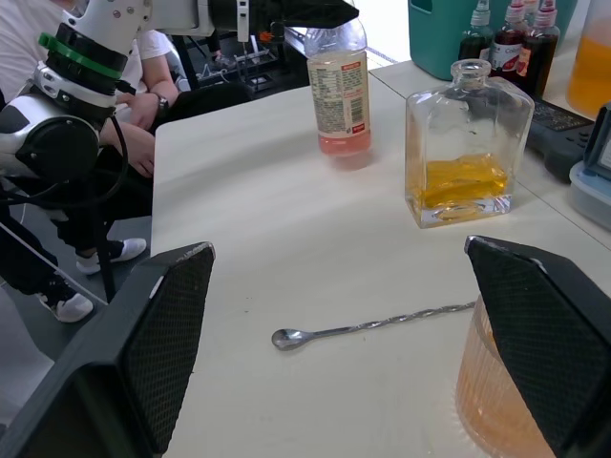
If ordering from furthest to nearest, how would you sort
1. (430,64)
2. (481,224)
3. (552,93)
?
(430,64) > (552,93) > (481,224)

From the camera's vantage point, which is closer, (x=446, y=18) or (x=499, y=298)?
(x=499, y=298)

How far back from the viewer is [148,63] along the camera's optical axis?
108.0 centimetres

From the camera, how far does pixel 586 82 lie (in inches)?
17.77

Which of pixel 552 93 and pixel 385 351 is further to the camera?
pixel 552 93

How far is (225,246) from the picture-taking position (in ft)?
1.231

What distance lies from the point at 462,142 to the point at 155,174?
38.2 cm

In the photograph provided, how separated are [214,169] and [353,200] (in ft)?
0.646

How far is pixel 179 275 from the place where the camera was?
0.244 feet

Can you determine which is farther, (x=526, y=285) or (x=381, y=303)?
(x=381, y=303)

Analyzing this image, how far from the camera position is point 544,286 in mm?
70

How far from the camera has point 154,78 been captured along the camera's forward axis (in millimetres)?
1108

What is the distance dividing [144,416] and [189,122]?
613 mm

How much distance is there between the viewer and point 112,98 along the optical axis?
0.366 metres

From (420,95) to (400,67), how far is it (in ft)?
1.338

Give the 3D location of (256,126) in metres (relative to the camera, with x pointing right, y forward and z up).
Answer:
(-0.074, 0.565, 0.149)

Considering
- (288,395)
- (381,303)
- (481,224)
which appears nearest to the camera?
(288,395)

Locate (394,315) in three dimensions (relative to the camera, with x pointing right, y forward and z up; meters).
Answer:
(0.069, 0.291, -0.070)

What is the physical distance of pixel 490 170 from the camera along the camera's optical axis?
1.060 feet

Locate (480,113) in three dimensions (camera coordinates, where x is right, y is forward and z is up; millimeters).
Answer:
(137, 292, 88)

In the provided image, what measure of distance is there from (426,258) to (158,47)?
42.02 inches

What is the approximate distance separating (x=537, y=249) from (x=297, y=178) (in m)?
0.380

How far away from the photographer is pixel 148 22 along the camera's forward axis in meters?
0.356
